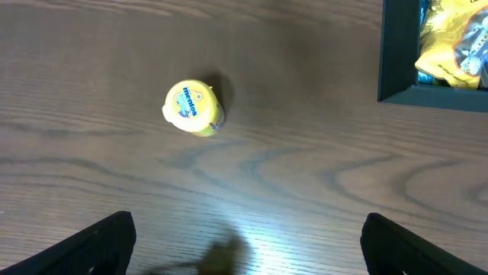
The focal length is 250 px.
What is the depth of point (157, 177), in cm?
35.1
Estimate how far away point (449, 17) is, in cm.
27.4
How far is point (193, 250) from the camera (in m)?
0.339
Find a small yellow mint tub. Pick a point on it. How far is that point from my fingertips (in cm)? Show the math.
Where the fingertips would meet: at (243, 225), depth ≈ 9.5 cm
Small yellow mint tub: at (192, 108), depth ≈ 26.2 cm
Forward = object depth − fingertip depth = 26.2 − 9.5 = 16.7 cm
Right of the fingertips ≈ -5.5 cm
Down from the fingertips ≈ -6.5 cm
Straight-line distance = √(forward² + right² + down²) = √(16.7² + (-5.5)² + (-6.5)²) = 18.7 cm
